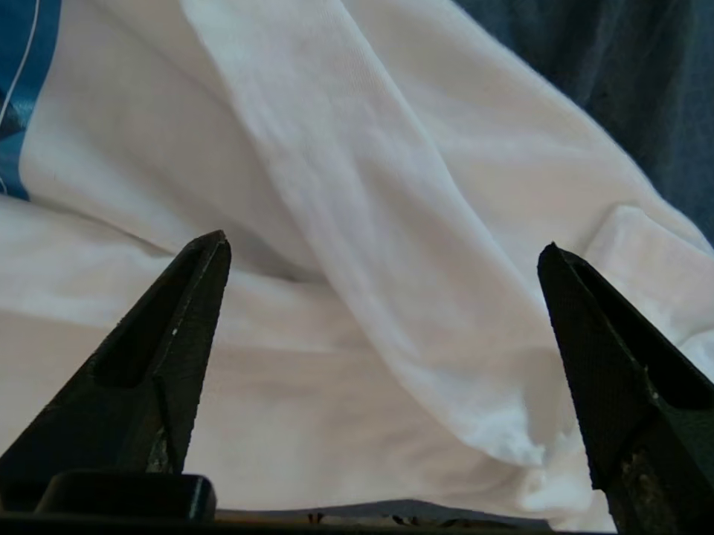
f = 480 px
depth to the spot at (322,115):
5 in
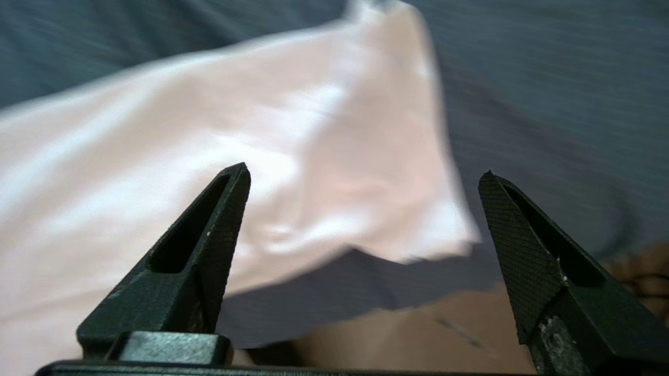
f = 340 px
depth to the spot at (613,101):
9 in
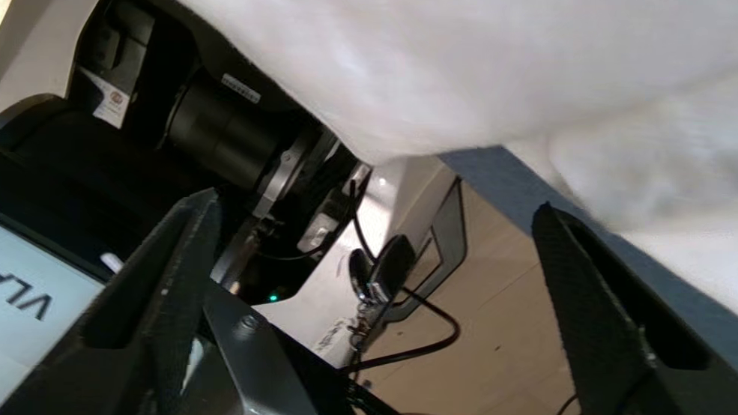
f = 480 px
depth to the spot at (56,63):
18 in
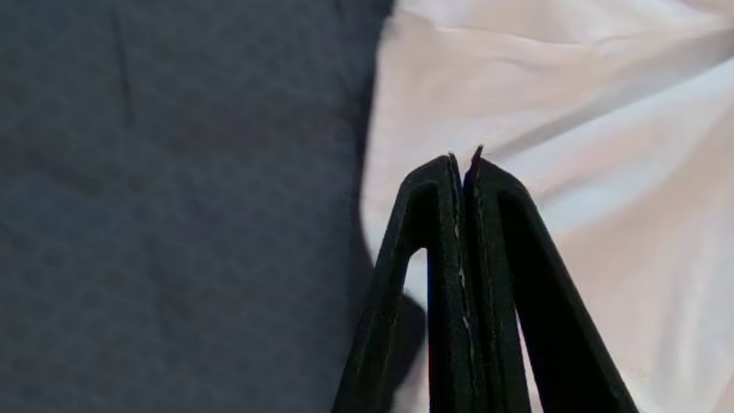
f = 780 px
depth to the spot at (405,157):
10 in
